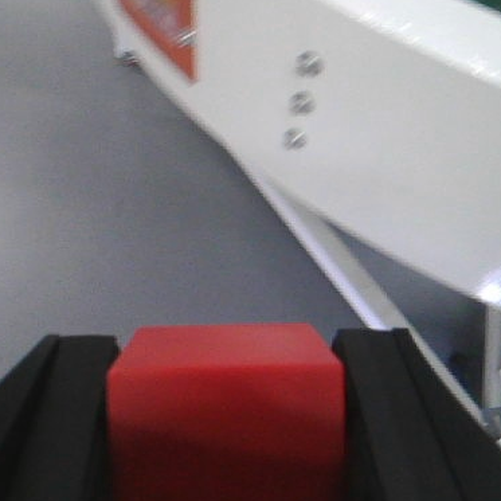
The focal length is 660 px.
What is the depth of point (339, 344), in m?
0.114
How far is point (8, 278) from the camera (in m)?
1.188
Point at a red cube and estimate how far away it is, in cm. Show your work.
Location: (224, 414)
Endpoints: (111, 444), (344, 442)
Apparent size = sqrt((344 - 111)^2 + (444 - 442)^2) = 233 px
Physical size ≈ 3.5 cm
Distance from the camera = focal length * physical size / apparent size = 660 * 3.5 / 233 = 9.9 cm
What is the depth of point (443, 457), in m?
0.083
